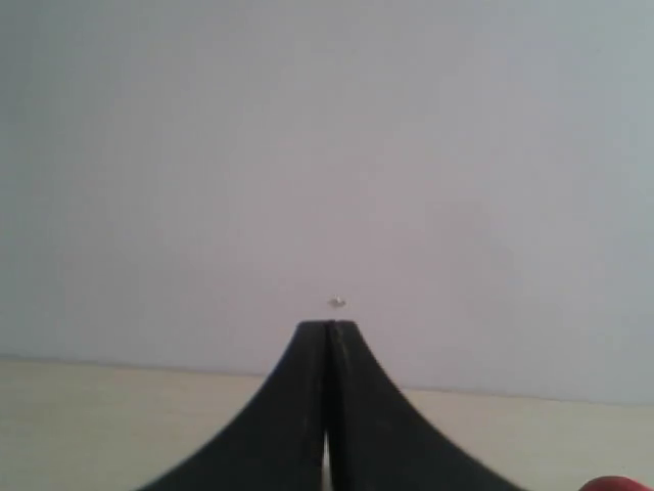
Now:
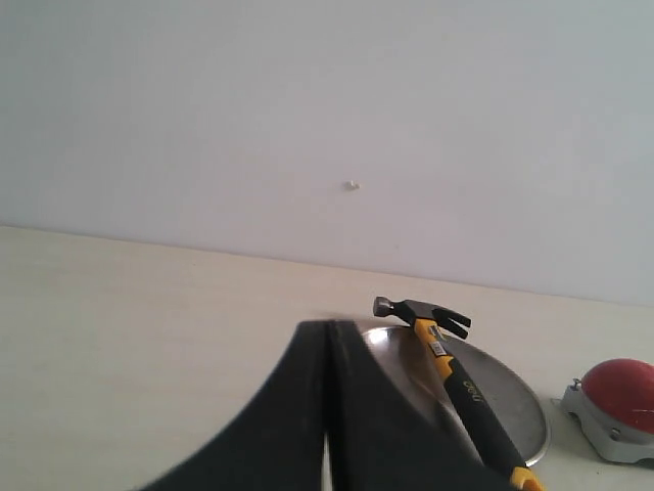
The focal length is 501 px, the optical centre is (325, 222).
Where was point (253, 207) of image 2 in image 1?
[247, 325]
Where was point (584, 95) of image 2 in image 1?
[551, 208]
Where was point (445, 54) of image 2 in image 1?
[419, 179]
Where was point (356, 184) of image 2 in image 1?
[342, 301]
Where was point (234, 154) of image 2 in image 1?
[227, 277]
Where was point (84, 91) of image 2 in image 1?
[87, 228]
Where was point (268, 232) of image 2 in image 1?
[261, 350]
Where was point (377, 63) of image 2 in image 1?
[358, 189]
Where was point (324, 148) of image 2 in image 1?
[313, 267]
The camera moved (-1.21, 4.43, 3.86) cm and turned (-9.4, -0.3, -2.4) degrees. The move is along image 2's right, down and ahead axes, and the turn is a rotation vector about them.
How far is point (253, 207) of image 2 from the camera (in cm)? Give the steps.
In image 1: (247, 325)
Lens distortion: small
With the camera's turn undone = (247, 325) rotated by (9.4, 0.3, 2.4) degrees = (249, 238)
Disparity in y = 238 - 207 = 31 px
Pixels from centre = 238 - 222 = 16 px
Depth = (focal length * move down - pixels from centre * move ahead) / disparity = (501 * 4.43 - 16 * 3.86) / 31 = (2219.43 - 61.76) / 31 = 2157.67 / 31 = 69.6 cm
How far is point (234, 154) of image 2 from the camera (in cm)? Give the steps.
In image 1: (227, 277)
Lens distortion: small
With the camera's turn undone = (227, 277) rotated by (9.4, 0.3, 2.4) degrees = (230, 190)
Disparity in y = 190 - 154 = 36 px
Pixels from centre = 190 - 222 = -32 px
Depth = (focal length * move down - pixels from centre * move ahead) / disparity = (501 * 4.43 - (-32) * 3.86) / 36 = (2219.43 - (-123.52)) / 36 = 2342.95 / 36 = 65.1 cm
